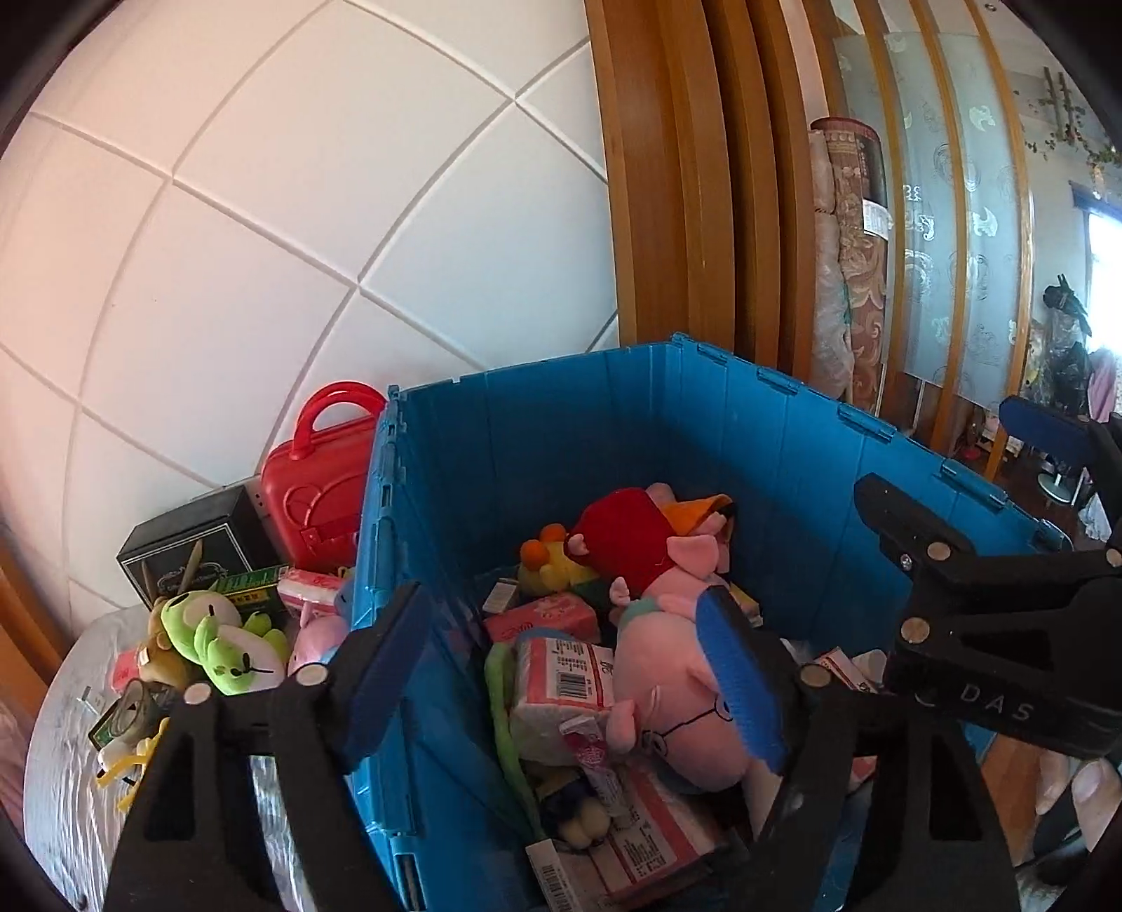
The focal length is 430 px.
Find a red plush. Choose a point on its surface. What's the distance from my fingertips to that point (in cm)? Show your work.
Where the fingertips would meet: at (558, 587), depth ≈ 13.1 cm
Red plush: at (624, 540), depth ≈ 42.7 cm
Forward = object depth - fingertip depth = 42.7 - 13.1 = 29.6 cm
Right of the fingertips ≈ 6.6 cm
Down from the fingertips ≈ 3.1 cm
Distance = √(forward² + right² + down²) = √(29.6² + 6.6² + 3.1²) = 30.5 cm
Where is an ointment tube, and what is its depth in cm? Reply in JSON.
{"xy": [596, 772], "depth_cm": 22.2}
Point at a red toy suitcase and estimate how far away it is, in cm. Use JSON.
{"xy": [315, 483], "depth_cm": 51.2}
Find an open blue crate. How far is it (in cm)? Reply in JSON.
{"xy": [771, 448], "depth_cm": 41.9}
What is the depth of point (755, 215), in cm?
63.3
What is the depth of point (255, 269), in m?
0.482
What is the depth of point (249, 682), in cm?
37.1
